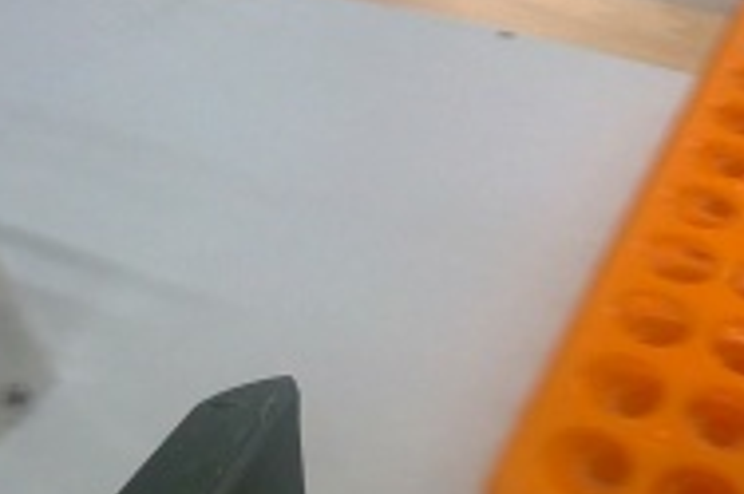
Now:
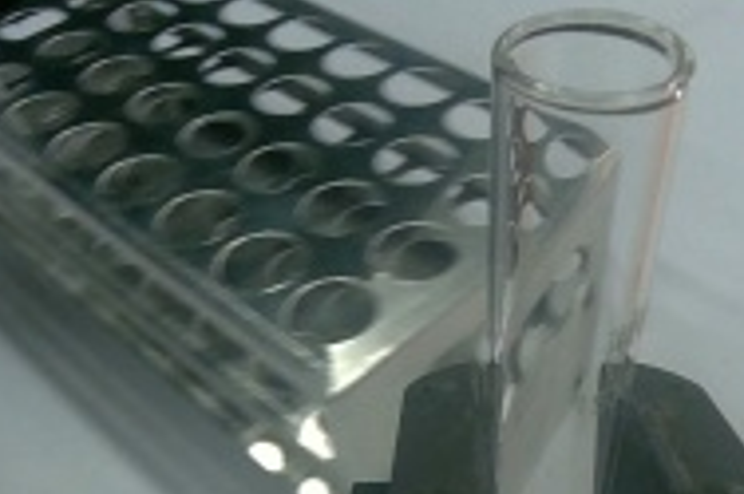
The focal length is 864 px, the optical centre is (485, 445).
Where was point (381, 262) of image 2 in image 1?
out of view
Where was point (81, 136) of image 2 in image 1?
out of view
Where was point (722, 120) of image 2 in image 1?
[183, 110]
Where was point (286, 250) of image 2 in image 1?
out of view
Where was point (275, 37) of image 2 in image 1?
out of view
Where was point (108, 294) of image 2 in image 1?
out of view
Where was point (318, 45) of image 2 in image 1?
out of view
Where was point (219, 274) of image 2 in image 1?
out of view
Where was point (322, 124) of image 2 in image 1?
out of view
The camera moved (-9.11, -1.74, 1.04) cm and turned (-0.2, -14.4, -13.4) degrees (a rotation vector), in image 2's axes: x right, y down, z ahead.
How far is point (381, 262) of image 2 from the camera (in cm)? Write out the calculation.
Match in image 1: out of view, so can't triangulate
Depth by eye ≈ 18.0 cm
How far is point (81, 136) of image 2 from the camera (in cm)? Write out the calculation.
Match in image 1: out of view, so can't triangulate
Depth by eye ≈ 21.6 cm
